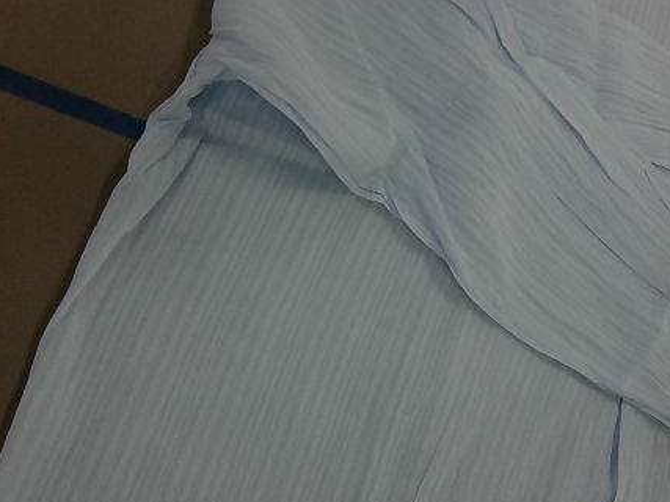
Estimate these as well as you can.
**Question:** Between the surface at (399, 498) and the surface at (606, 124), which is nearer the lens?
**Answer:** the surface at (399, 498)

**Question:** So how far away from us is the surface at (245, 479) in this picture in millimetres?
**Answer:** about 309 millimeters

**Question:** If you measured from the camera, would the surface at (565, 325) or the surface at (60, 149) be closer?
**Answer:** the surface at (60, 149)

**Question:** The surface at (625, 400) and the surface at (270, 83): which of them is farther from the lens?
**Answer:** the surface at (625, 400)

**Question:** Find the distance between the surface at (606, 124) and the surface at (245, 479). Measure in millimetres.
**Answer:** about 266 millimeters

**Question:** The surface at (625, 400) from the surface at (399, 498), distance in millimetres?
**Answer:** about 134 millimeters

